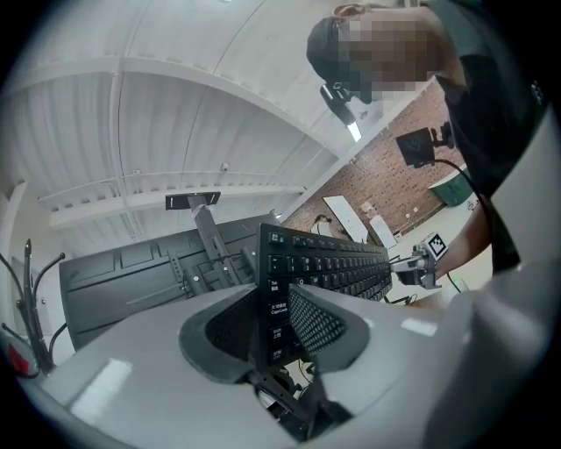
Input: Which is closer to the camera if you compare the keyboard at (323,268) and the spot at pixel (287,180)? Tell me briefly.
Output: The closer one is the keyboard at (323,268).
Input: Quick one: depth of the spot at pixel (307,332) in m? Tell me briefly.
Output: Somewhere near 0.08m.
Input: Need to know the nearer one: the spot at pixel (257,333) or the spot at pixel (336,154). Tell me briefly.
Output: It's the spot at pixel (257,333).
